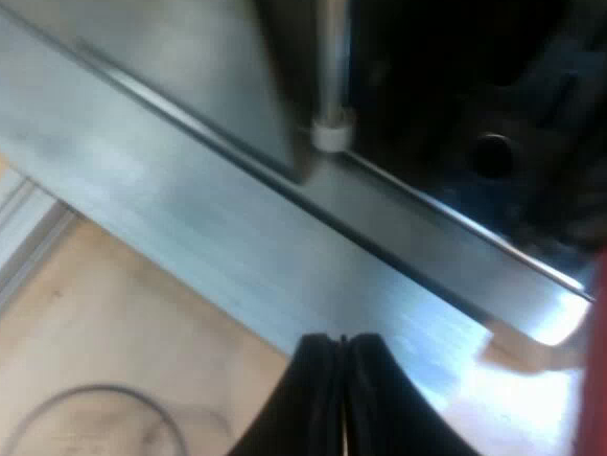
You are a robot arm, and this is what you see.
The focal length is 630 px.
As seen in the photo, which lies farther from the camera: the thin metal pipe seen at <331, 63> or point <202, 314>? Point <202, 314>.
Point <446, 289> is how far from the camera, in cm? 24.2 centimeters.
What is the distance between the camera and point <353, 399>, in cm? 9.3 centimeters.
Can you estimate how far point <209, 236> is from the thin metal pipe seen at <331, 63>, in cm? 9.6 centimeters.
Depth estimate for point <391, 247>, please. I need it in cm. 24.4 centimeters.
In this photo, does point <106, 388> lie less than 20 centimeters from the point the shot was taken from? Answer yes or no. No.
